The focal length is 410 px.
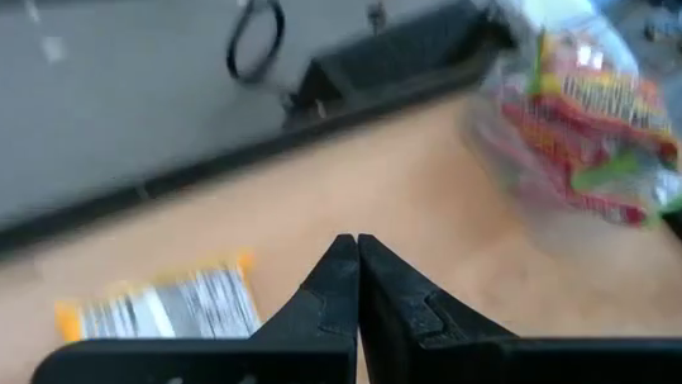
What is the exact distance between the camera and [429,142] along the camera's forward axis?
0.434 metres

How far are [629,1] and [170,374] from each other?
3.918 meters

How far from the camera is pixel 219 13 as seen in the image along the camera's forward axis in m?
1.525

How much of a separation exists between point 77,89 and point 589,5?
156.5 cm

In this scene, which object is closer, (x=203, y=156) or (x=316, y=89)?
(x=203, y=156)

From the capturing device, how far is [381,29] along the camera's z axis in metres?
0.932

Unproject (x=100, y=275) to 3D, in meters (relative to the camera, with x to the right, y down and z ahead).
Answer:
(-0.160, 0.056, 0.264)

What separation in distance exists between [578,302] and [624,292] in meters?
0.072

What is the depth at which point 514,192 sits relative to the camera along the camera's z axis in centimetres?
44.2

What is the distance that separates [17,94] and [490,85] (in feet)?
4.216

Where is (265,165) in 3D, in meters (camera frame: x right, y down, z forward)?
(-0.065, -0.023, 0.347)

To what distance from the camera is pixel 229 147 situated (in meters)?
0.325

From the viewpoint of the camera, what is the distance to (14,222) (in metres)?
0.243

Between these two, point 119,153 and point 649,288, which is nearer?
point 649,288

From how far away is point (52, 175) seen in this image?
105.5 cm

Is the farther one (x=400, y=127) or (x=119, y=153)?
(x=119, y=153)

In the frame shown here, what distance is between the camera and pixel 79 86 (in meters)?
1.189

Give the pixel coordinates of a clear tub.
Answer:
(583,108)
